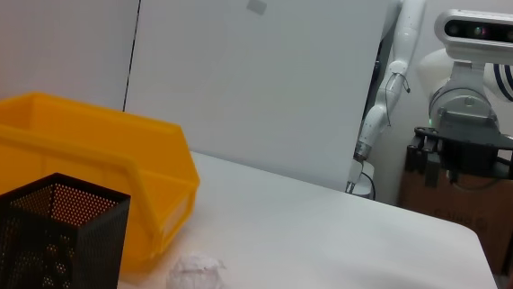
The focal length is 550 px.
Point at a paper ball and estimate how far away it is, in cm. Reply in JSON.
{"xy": [196, 277], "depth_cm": 48.4}
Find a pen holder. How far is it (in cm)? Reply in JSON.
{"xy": [55, 246], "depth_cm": 37.4}
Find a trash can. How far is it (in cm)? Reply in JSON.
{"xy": [73, 156], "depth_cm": 50.2}
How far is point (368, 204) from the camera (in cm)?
84.2
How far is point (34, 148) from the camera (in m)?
0.507
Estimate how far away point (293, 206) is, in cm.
77.7
